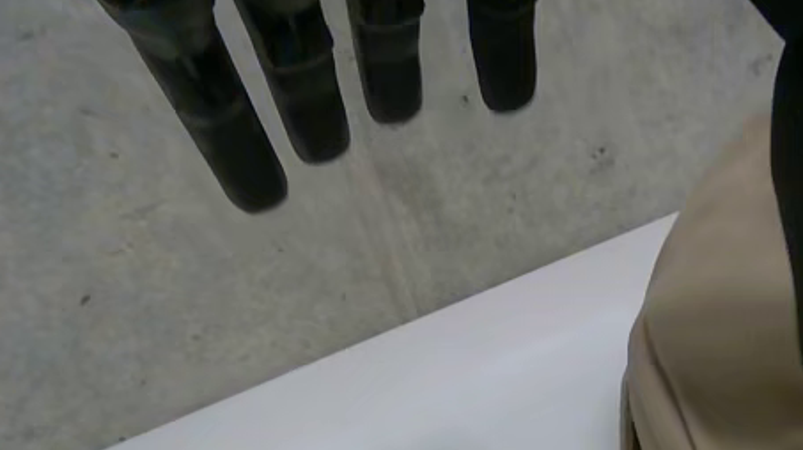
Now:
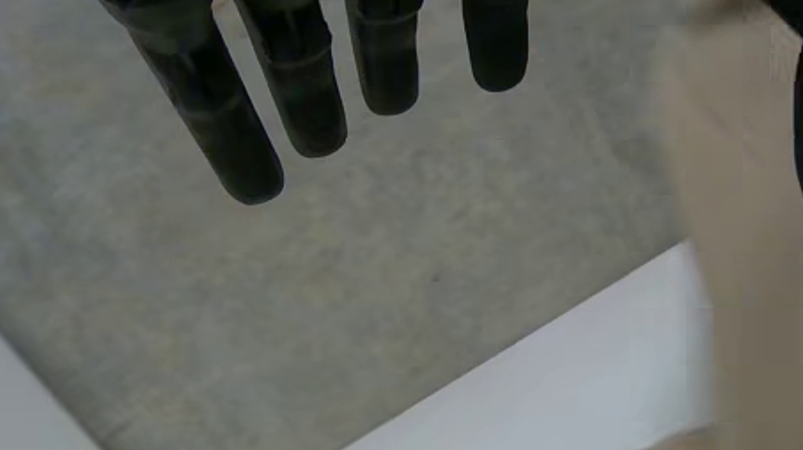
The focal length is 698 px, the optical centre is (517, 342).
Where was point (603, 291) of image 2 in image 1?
[340, 353]
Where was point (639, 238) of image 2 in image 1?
[396, 291]
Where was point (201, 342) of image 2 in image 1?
out of view
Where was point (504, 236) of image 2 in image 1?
[206, 255]
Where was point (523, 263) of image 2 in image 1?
[230, 297]
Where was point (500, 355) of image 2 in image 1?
[175, 423]
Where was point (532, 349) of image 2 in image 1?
[221, 419]
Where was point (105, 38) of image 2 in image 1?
out of view
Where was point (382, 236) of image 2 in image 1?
[1, 219]
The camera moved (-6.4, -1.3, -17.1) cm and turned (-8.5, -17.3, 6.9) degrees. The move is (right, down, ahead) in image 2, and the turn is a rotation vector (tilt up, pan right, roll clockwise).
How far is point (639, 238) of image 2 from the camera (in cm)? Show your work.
In image 1: (396, 291)
Lens distortion: small
Without the rotation = (396, 291) rotated by (8.5, 17.3, -6.9) degrees = (596, 188)
Shift in y = 188 - 238 = -50 px
Pixels from centre = 188 - 342 = -154 px
Depth = (focal length * move down - pixels from centre * move ahead) / shift = (698 * (-1.3) - (-154) * (-17.1)) / (-50) = (-907.4 - 2633.4) / (-50) = -3540.8 / (-50) = 70.8 cm
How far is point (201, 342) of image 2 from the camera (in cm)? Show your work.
In image 1: out of view, so can't triangulate
Depth by eye ~ 66.0 cm
